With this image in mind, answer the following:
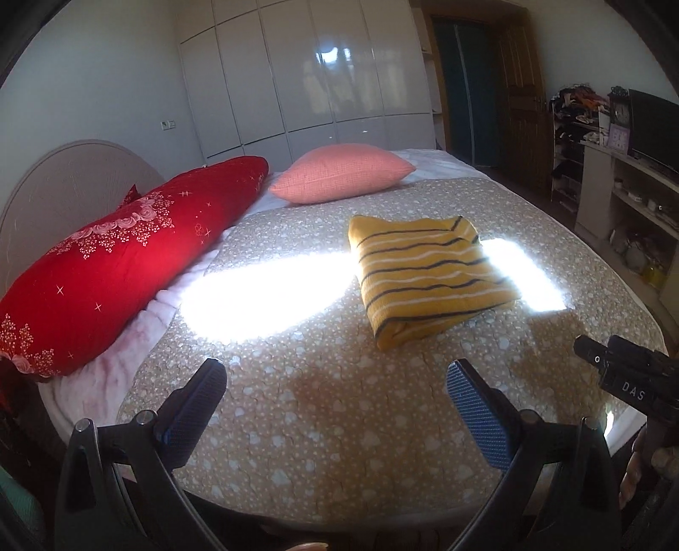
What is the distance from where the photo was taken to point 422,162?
1015mm

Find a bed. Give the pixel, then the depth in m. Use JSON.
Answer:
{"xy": [340, 424], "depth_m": 0.233}

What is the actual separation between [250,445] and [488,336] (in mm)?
297

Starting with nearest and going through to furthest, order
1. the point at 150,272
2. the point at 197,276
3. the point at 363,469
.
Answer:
the point at 363,469 → the point at 150,272 → the point at 197,276

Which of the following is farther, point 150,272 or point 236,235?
point 236,235

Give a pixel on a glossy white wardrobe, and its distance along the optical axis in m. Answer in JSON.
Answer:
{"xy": [306, 72], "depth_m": 1.634}

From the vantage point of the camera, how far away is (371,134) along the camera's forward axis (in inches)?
76.96

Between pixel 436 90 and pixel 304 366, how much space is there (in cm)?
303.1

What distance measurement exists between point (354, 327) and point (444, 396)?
0.150 metres

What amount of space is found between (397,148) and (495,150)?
66.66 inches

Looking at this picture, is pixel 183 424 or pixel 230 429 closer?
pixel 183 424

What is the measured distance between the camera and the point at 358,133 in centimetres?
195.6

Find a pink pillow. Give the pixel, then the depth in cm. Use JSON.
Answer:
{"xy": [340, 173], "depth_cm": 68.7}

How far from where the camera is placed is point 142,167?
1.283 meters

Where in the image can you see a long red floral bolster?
[110, 262]

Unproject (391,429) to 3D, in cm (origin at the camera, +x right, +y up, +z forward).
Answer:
(5.1, -13.9, 21.8)

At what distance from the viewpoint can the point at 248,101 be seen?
5.853ft

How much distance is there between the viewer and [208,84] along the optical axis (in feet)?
5.377

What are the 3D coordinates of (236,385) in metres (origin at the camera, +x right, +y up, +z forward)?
(-0.124, -0.124, 0.288)

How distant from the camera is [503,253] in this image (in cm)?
40.2

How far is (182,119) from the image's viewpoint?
1.679m

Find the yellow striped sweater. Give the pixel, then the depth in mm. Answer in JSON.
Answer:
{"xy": [428, 275], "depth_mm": 314}
